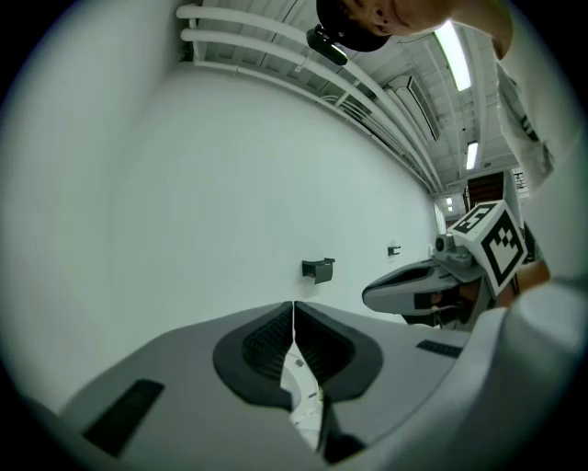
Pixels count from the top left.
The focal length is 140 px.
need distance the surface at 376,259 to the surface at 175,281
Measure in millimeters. Roughly 1567 millimeters.
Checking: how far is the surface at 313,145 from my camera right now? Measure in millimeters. It's 1006 millimeters away.
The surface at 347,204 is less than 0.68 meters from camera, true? no
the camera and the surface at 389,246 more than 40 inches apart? yes
